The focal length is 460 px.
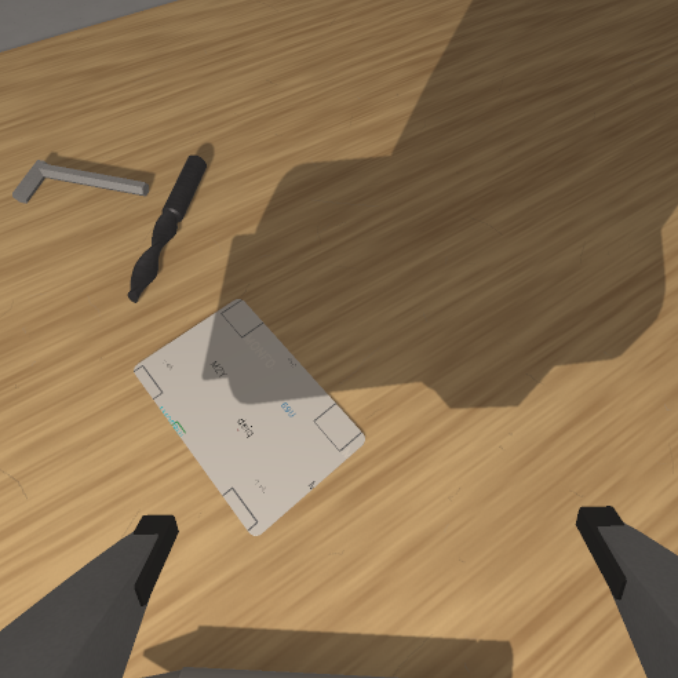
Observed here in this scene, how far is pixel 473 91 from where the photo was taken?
275mm

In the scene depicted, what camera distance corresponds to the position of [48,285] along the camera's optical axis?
0.689 ft

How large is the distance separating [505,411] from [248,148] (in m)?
0.190

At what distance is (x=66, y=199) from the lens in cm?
23.4

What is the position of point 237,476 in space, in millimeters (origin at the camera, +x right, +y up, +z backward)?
(-37, -51, -170)

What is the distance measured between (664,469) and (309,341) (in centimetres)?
14.9

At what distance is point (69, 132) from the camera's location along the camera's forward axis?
0.256 meters

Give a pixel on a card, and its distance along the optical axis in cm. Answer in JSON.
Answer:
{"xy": [248, 414], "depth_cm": 18.1}

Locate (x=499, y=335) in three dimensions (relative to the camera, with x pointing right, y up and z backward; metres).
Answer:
(0.071, 0.001, -0.198)

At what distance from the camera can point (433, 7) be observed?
31.7 cm

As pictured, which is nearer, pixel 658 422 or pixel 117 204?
pixel 658 422

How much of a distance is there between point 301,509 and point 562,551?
94 millimetres

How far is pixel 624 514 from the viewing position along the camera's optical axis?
16.4cm

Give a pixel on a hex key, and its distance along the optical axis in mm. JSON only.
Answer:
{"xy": [73, 177], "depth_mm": 234}

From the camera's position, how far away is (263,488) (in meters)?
0.168

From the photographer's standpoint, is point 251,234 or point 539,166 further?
point 539,166

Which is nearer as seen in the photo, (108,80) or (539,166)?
(539,166)

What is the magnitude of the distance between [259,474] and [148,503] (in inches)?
1.60

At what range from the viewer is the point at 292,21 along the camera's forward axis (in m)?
0.307
